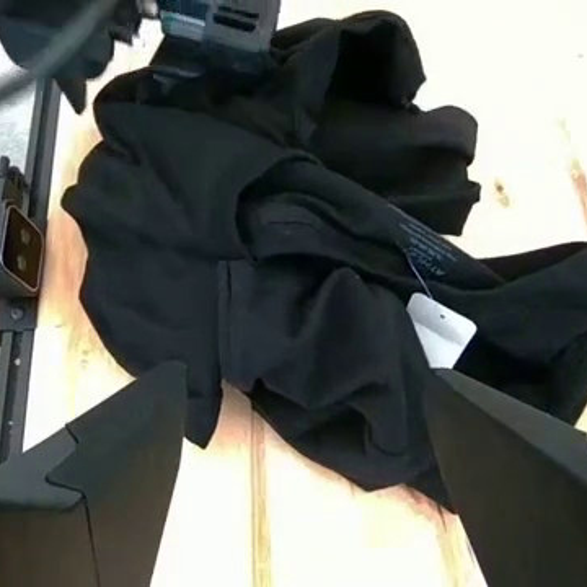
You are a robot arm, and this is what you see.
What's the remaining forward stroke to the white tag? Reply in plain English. The white tag lies ahead of the gripper tips, along the gripper axis, by 0.159 m.
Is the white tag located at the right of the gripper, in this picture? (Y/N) Y.
